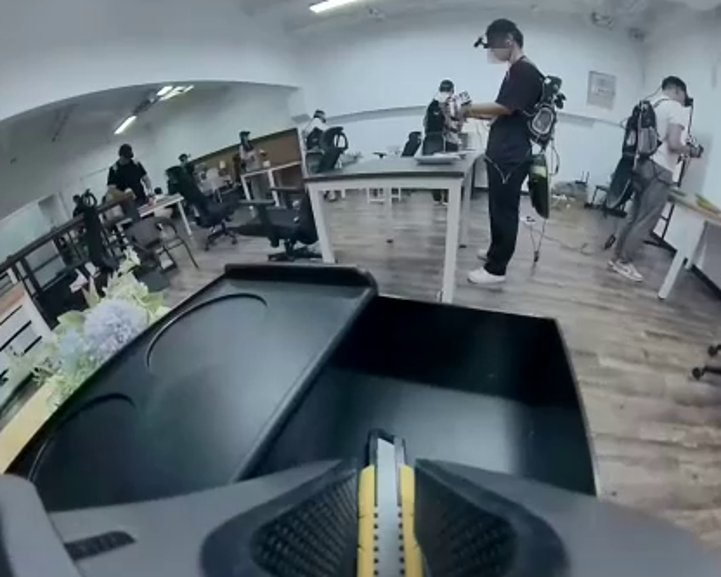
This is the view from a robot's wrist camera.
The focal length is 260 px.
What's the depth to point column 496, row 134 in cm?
132
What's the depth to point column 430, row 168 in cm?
119
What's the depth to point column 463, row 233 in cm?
227
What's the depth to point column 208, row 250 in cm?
321
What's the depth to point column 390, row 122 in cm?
428
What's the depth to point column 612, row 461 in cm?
55
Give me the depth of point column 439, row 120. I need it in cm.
289
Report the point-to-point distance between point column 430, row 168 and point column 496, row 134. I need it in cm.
56
